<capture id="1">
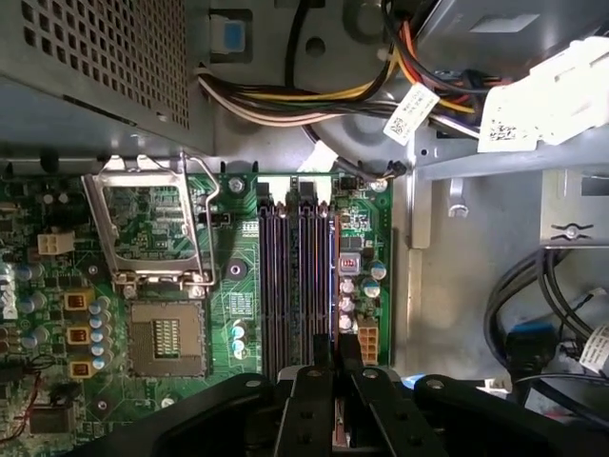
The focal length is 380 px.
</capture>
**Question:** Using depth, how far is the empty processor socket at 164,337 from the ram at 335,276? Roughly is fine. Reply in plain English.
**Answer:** The estimated distance from the ram at 335,276 to the empty processor socket at 164,337 is 97 millimeters.

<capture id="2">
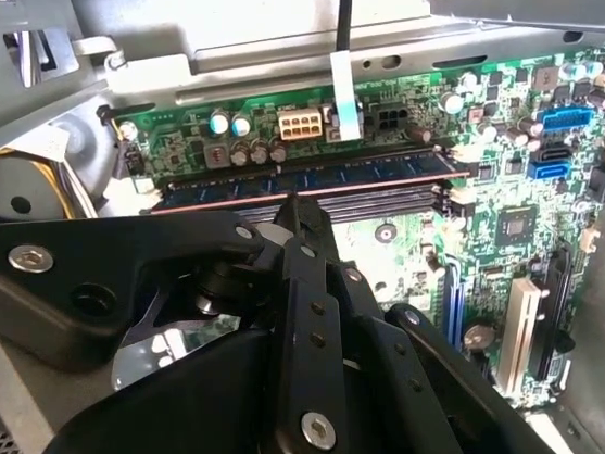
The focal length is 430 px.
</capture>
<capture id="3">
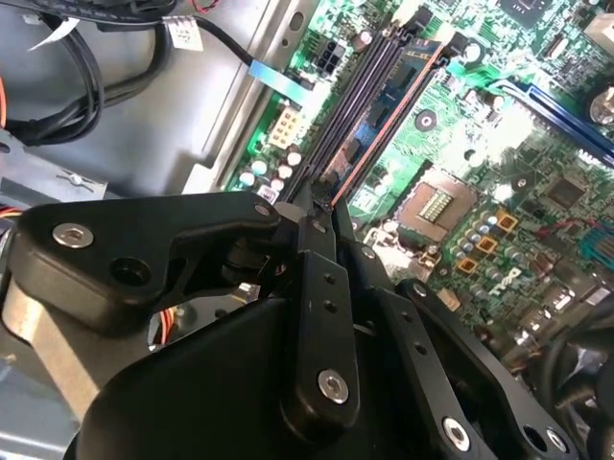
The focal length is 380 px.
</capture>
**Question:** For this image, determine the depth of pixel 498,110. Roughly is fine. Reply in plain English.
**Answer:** The camera sees pixel 498,110 at a depth of 207 millimeters.

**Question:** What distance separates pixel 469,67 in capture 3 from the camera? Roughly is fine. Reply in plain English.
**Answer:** The camera's distance to pixel 469,67 in capture 3 comes out to 196 millimeters.

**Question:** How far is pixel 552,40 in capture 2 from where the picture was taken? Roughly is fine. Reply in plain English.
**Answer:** The camera sees pixel 552,40 in capture 2 at a depth of 203 millimeters.

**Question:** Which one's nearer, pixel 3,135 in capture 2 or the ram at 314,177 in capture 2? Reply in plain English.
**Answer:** Of the ram at 314,177 in capture 2 and pixel 3,135 in capture 2, the one nearer the lens is pixel 3,135 in capture 2.

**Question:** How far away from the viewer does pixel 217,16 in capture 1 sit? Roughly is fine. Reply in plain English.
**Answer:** Pixel 217,16 in capture 1 is at a depth of 190 millimeters.

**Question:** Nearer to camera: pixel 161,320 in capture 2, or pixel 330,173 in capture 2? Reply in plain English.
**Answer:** Of pixel 330,173 in capture 2 and pixel 161,320 in capture 2, the one nearer the lens is pixel 161,320 in capture 2.

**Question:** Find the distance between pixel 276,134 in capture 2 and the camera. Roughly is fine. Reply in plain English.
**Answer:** Pixel 276,134 in capture 2 appears at a camera distance of 202 millimeters.

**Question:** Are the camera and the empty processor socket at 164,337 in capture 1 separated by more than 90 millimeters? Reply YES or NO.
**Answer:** YES.

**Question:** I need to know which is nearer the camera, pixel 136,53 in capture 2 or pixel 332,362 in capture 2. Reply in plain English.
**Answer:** When pixel 136,53 in capture 2 and pixel 332,362 in capture 2 are compared by distance to the camera, the closer is pixel 332,362 in capture 2.

